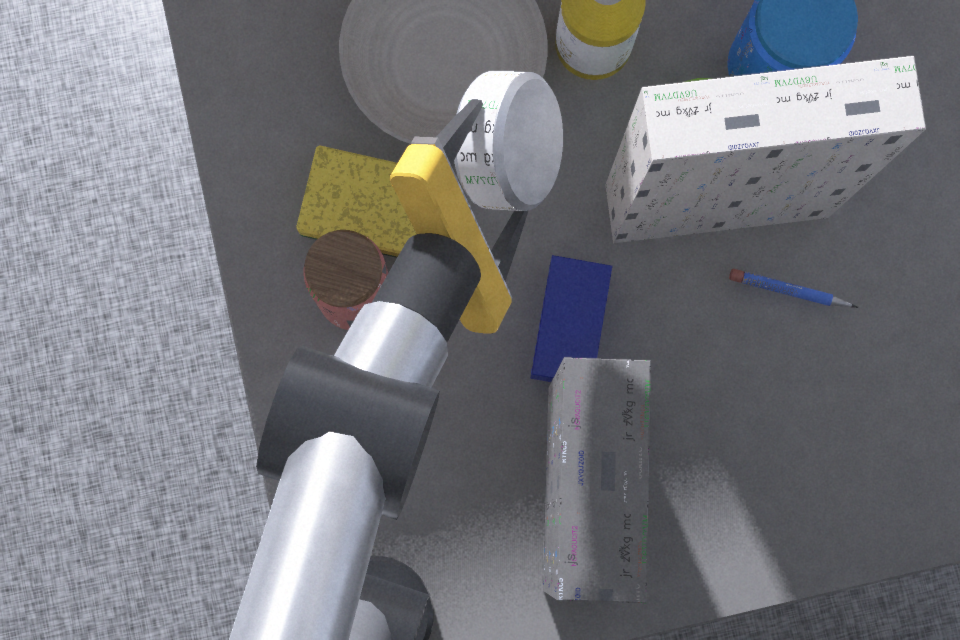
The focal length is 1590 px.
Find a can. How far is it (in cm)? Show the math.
Location: (511, 142)
Opposite edges: (506, 209), (512, 72)
Span in the image = sqrt((512 - 506)^2 + (209 - 72)^2) = 137 px
True span ≈ 8.2 cm
Depth = focal length * true span / span in the image = 1590 * 8.2 / 137 = 95.2 cm
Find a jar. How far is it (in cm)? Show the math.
Location: (343, 274)
Opposite edges: (316, 303), (370, 240)
Span in the image = sqrt((370 - 316)^2 + (303 - 240)^2) = 83 px
True span ≈ 6.3 cm
Depth = focal length * true span / span in the image = 1590 * 6.3 / 83 = 120.7 cm
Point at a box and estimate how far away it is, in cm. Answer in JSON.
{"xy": [759, 147], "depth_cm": 104.5}
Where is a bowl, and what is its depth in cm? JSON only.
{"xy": [432, 56], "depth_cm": 134.9}
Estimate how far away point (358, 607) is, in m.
1.058
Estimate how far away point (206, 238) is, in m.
2.050
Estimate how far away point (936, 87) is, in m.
1.351
